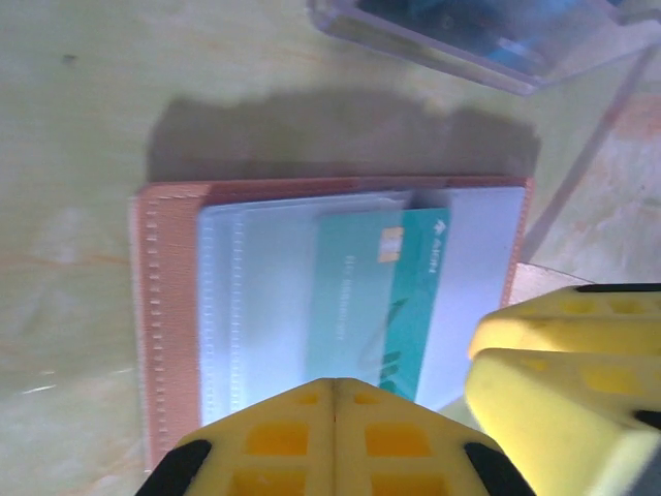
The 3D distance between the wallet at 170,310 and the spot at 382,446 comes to 6 centimetres.
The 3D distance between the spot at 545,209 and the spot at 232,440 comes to 19 centimetres.
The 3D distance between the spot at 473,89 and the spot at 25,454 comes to 16 centimetres.
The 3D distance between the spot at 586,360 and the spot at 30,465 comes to 13 centimetres.
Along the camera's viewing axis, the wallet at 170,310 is 10 centimetres out.
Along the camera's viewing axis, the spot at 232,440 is 7 centimetres out.
